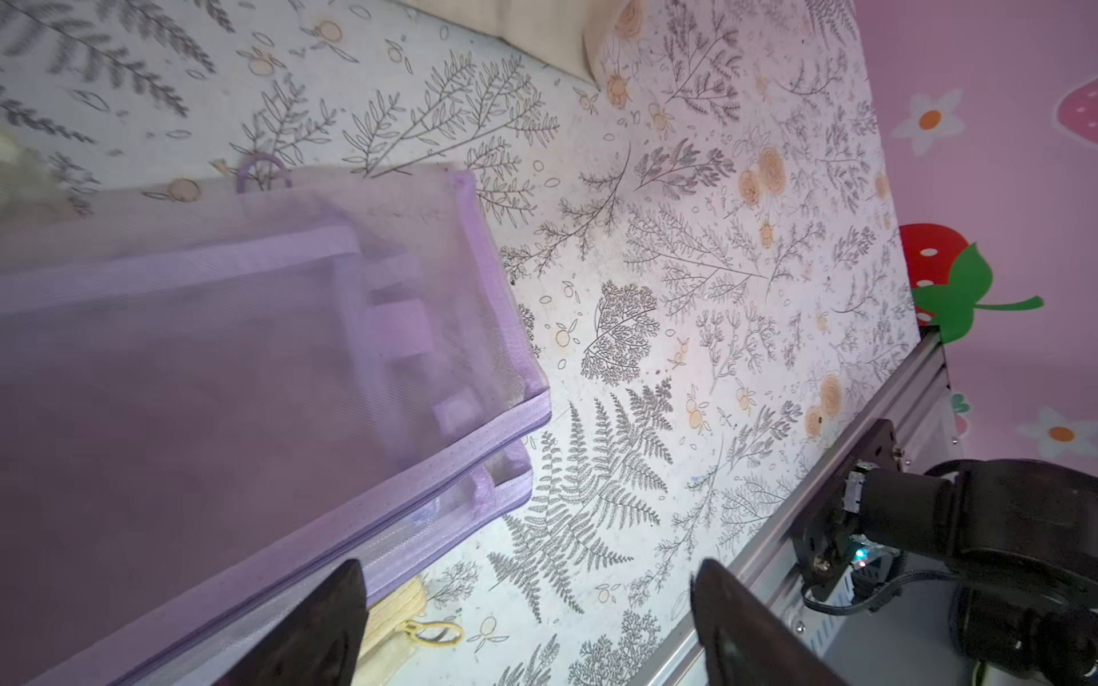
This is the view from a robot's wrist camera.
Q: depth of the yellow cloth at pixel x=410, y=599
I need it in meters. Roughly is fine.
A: 0.17
